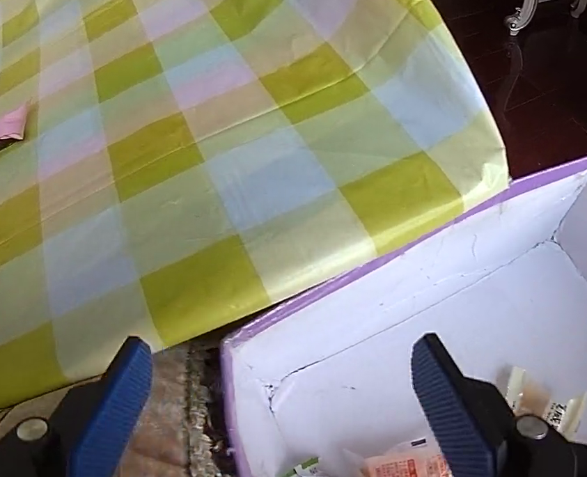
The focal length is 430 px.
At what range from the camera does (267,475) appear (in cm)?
20.0

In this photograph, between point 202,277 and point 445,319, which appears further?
point 445,319

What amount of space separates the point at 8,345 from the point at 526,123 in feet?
4.026

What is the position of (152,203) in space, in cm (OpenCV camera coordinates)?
(-8.0, -2.0, 23.2)

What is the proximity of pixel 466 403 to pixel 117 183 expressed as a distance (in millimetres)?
228

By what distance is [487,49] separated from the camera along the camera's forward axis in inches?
48.46

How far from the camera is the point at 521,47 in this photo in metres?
1.228

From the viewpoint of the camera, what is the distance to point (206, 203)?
0.227 m

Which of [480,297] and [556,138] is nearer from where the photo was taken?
[480,297]

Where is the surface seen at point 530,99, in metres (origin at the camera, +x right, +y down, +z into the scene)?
(0.709, -0.411, 1.091)

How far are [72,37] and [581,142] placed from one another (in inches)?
47.49

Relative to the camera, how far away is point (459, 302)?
32.1 centimetres

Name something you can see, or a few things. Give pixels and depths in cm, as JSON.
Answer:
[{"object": "dark wood floor", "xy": [528, 53], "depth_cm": 120.8}]

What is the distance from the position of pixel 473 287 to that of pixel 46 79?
0.418 metres

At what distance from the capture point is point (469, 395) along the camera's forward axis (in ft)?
0.274

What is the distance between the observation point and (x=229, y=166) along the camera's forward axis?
0.239m

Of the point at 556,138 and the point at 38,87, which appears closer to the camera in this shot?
the point at 38,87

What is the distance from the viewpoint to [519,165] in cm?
97.2
